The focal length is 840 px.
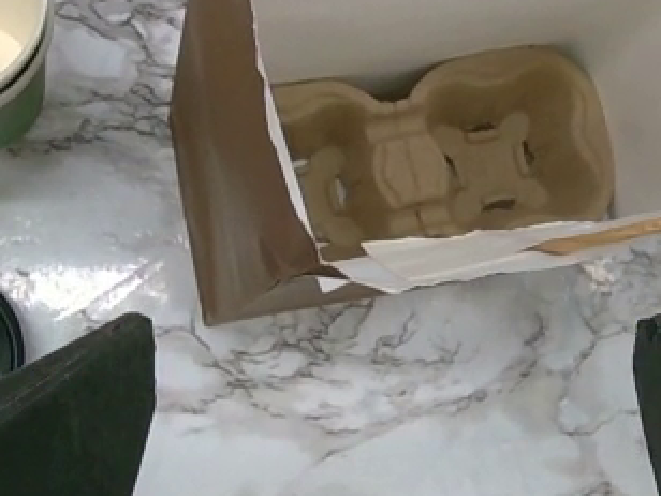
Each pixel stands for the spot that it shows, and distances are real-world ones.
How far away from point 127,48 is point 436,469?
27.8 centimetres

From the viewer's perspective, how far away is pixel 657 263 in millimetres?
505

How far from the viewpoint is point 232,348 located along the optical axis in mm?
442

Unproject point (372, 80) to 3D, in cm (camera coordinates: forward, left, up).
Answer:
(41.0, -2.1, 8.2)

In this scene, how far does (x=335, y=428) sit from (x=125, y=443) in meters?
0.318

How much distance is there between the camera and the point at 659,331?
0.436 ft

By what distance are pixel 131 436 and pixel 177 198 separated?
1.031ft

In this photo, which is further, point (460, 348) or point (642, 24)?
point (460, 348)

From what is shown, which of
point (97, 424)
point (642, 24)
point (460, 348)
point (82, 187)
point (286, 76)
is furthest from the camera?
point (460, 348)

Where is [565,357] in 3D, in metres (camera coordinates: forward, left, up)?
(0.482, -0.138, -0.064)

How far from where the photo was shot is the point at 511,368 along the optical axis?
1.555ft

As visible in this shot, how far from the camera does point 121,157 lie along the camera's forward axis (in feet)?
1.453

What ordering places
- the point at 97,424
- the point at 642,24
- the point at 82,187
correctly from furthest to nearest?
the point at 82,187
the point at 642,24
the point at 97,424

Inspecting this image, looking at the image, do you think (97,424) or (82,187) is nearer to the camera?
(97,424)

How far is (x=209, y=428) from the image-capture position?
434 millimetres

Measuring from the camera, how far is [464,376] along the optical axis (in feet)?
1.533

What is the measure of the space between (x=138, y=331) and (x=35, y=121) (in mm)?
301

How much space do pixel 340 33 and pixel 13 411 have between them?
0.270 metres

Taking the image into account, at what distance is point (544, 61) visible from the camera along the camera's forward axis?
0.395 meters

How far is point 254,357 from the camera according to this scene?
0.444 m

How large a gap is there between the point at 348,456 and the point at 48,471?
348 millimetres

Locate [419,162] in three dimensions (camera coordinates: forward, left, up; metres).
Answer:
(0.410, -0.044, 0.042)
